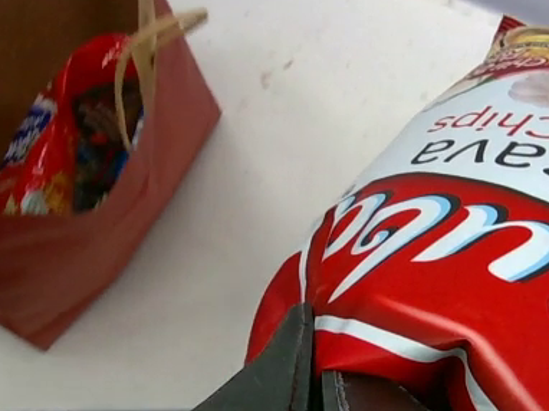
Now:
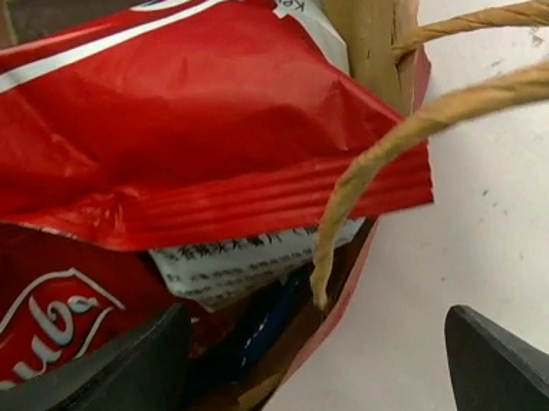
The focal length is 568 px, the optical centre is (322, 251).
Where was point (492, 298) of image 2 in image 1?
[259, 230]
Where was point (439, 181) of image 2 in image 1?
[219, 171]
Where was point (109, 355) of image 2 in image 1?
on the gripper
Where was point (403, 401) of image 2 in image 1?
[214, 299]
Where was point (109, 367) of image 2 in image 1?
on the gripper
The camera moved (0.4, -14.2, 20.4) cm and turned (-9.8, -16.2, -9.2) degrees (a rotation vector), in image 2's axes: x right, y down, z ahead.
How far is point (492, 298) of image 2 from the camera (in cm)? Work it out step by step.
In image 1: (259, 230)
Lens distortion: small
Without the rotation = (259, 230) rotated by (9.8, 16.2, 9.2) degrees = (433, 133)
Disparity in y = 133 - 298 = -165 px
Pixels from centre = 133 - 251 = -118 px
Depth = (focal length × move down - pixels from centre × move ahead) / disparity = (568 × (-14.2) - (-118) × 20.4) / (-165) = (-8065.6 - (-2407.2)) / (-165) = -5658.4 / (-165) = 34.3 cm
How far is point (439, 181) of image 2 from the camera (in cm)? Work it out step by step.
In image 1: (219, 171)
Lens distortion: small
Without the rotation = (219, 171) rotated by (9.8, 16.2, 9.2) degrees = (402, 66)
Disparity in y = 66 - 181 = -115 px
Pixels from centre = 66 - 251 = -185 px
Depth = (focal length × move down - pixels from centre × move ahead) / disparity = (568 × (-14.2) - (-185) × 20.4) / (-115) = (-8065.6 - (-3774)) / (-115) = -4291.6 / (-115) = 37.3 cm
